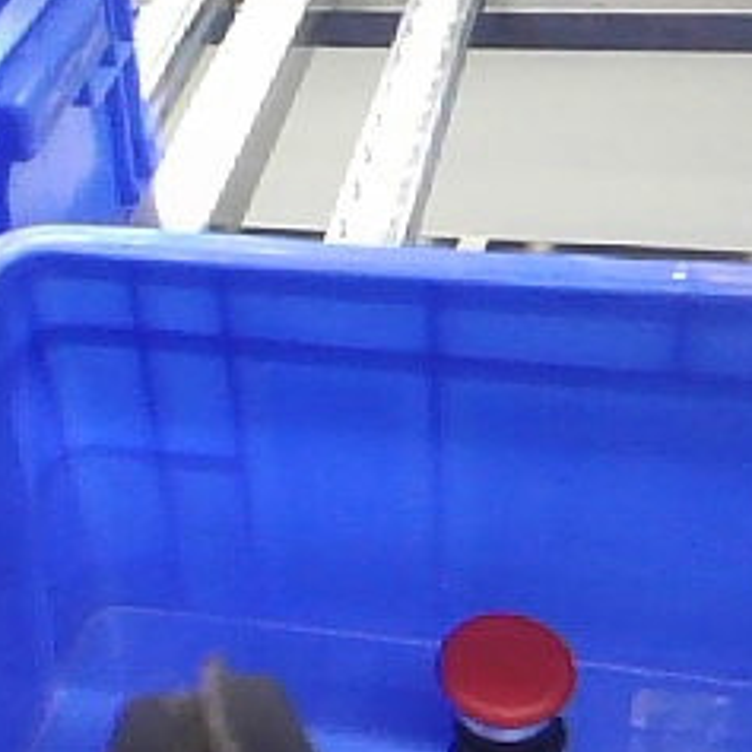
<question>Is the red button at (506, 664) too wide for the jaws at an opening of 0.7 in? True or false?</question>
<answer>true</answer>
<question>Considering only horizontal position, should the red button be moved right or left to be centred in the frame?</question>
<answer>left</answer>
